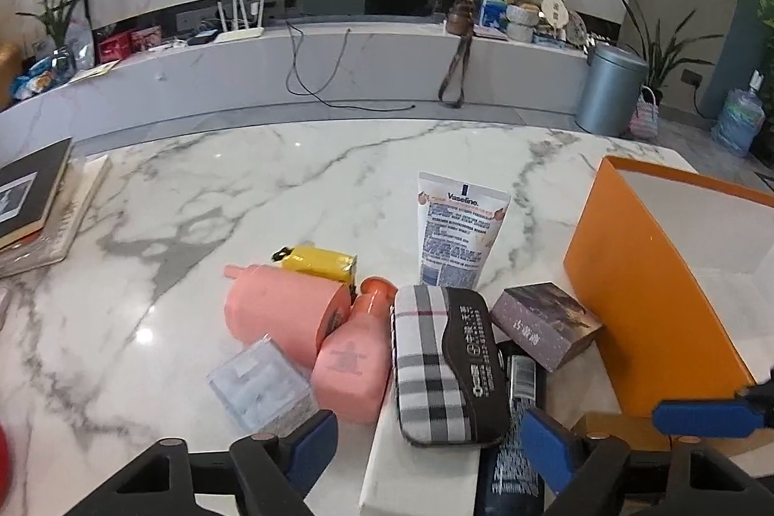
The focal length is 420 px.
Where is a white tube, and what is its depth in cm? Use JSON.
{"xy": [458, 233], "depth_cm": 26.4}
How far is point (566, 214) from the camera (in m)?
0.427
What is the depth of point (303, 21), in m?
1.395
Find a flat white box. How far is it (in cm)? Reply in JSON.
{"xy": [421, 482], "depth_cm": 20.5}
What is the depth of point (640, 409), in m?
0.255
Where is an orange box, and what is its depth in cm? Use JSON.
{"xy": [641, 301], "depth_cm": 25.5}
